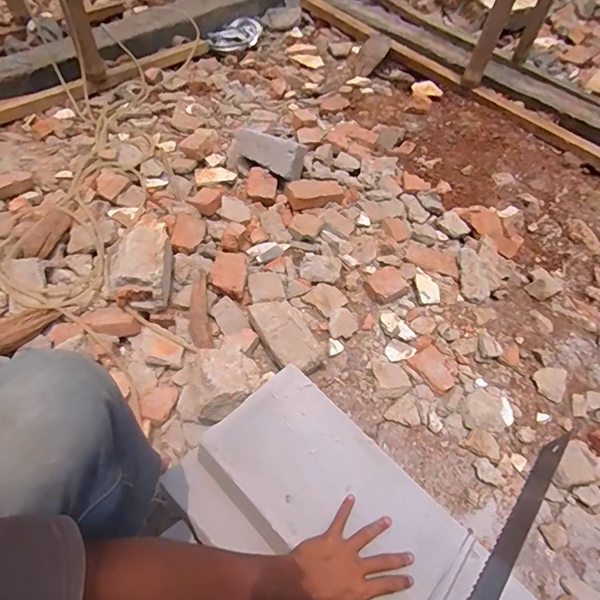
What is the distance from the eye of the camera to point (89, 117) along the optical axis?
135.0 cm

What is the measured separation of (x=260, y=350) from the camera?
0.964 m

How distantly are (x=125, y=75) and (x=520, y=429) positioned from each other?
1.619m

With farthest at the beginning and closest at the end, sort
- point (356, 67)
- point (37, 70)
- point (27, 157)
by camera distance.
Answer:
1. point (356, 67)
2. point (37, 70)
3. point (27, 157)

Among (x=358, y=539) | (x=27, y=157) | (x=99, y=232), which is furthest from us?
(x=27, y=157)

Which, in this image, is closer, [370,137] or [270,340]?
[270,340]

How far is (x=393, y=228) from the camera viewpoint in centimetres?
122.0

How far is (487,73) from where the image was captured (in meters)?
1.550

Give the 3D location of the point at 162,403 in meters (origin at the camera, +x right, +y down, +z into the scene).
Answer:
(-0.283, 0.213, 0.850)

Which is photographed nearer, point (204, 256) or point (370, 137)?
point (204, 256)

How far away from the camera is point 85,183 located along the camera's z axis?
1161mm

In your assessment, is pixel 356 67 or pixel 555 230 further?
pixel 356 67

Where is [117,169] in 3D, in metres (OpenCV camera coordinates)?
(-0.525, -0.375, 1.196)

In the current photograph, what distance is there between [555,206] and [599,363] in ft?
1.650

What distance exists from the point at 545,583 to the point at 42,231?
1288 millimetres

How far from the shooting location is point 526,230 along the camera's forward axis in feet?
4.197

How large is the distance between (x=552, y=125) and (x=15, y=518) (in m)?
1.749

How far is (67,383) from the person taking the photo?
1.005ft

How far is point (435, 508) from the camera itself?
595mm

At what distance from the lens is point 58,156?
4.020ft

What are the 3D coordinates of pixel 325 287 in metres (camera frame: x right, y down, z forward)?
(0.064, -0.031, 1.064)

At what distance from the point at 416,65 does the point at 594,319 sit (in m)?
1.097

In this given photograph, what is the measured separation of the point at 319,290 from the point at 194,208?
433 mm
